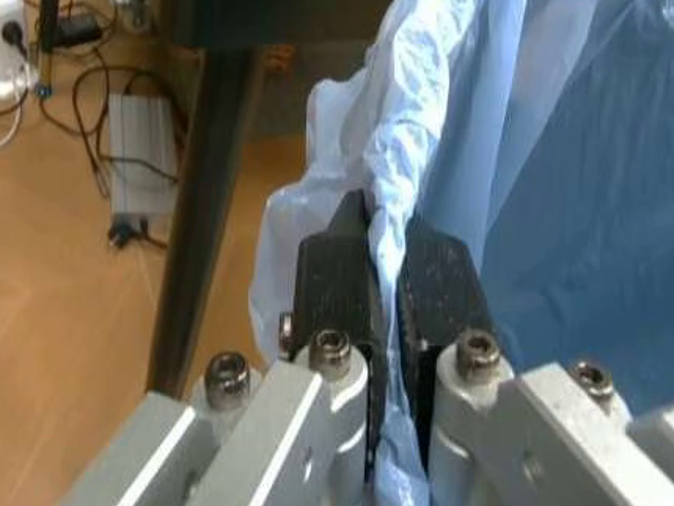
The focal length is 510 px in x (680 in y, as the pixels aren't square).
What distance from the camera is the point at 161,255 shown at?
40.76 inches

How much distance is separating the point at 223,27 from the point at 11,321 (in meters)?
0.817

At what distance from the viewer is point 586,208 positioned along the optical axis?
0.205 m

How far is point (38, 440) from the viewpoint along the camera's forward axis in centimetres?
81.3

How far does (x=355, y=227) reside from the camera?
0.362ft

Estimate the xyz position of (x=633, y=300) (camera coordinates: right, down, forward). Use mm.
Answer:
(127, 15, 219)

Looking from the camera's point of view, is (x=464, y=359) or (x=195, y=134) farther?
(x=195, y=134)

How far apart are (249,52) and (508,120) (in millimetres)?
226

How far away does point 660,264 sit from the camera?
0.210m

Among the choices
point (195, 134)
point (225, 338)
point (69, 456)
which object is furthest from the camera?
point (225, 338)

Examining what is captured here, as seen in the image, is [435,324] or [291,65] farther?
[291,65]

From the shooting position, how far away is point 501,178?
0.618 feet

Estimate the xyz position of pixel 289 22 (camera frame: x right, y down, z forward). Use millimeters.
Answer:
(-26, -95, 274)

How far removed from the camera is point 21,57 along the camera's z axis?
1.042m

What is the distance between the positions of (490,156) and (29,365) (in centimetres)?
91.1

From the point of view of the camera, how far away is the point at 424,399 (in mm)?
93

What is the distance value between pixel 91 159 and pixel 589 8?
1.105 metres
